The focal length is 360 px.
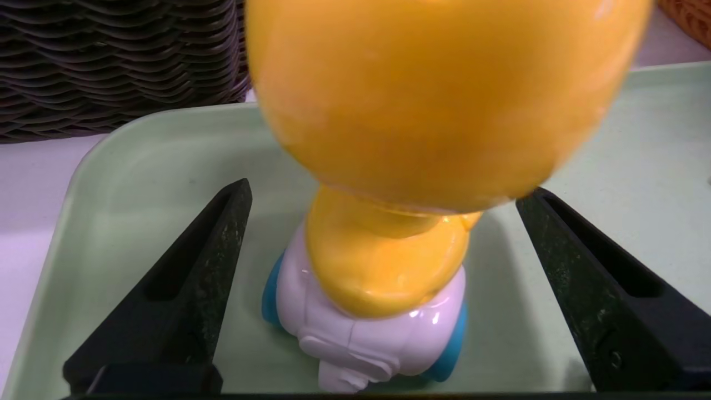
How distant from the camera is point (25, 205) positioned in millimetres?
144

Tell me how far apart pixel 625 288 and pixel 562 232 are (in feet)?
0.066

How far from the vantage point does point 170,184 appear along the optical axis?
14.8cm

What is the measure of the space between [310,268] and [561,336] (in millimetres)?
91

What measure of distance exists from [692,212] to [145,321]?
0.199 meters

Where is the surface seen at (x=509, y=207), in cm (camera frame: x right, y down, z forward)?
(6.4, 0.2, 14.7)

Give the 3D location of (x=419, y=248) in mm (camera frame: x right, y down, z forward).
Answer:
(14, 10, 79)

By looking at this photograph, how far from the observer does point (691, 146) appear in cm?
16.9

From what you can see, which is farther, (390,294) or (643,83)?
(643,83)

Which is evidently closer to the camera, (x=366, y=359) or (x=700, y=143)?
(x=366, y=359)

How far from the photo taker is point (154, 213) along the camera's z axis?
0.462 ft

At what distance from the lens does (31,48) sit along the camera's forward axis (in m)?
0.116

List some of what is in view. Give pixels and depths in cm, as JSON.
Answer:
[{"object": "yellow duck toy", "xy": [383, 256], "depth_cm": 7.8}]

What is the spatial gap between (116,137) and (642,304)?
0.179 meters

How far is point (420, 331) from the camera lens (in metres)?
0.086

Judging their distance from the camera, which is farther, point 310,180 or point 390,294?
point 310,180

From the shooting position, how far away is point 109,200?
0.465ft

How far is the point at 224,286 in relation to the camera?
0.313ft
